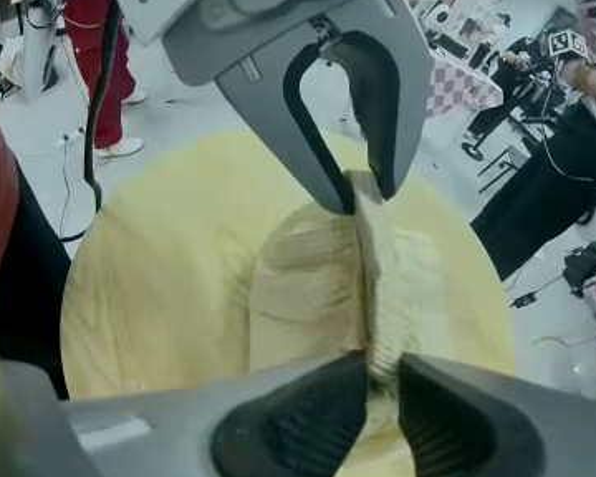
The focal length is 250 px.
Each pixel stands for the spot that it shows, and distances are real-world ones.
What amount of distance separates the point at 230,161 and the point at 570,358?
7.509 feet

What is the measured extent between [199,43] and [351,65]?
0.082 meters

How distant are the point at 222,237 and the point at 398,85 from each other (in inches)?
10.57

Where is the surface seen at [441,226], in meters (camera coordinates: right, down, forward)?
(0.248, -0.021, 0.386)

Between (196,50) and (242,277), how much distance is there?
23.6 centimetres

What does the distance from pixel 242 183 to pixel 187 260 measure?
0.133 m

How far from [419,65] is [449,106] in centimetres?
163.2

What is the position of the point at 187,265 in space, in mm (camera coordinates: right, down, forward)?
(-127, 31, 294)

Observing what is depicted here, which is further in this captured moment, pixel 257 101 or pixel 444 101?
pixel 444 101

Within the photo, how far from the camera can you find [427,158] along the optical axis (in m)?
1.874

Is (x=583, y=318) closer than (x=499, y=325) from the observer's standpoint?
No

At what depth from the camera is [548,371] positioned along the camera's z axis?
947 mm

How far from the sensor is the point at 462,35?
3.357m

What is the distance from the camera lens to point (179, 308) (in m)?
0.269

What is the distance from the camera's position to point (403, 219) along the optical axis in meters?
0.382

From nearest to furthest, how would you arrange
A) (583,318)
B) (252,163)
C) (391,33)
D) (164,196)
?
(391,33)
(164,196)
(252,163)
(583,318)

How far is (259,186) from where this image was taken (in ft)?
1.211

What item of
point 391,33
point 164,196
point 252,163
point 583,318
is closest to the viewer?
point 391,33

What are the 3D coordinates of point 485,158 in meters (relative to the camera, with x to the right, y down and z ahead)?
(1.968, -0.892, 2.070)

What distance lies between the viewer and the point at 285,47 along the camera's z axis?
0.095m

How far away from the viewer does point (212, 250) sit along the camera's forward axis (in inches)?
12.16

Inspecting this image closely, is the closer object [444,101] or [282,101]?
[282,101]

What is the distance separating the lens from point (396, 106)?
106mm
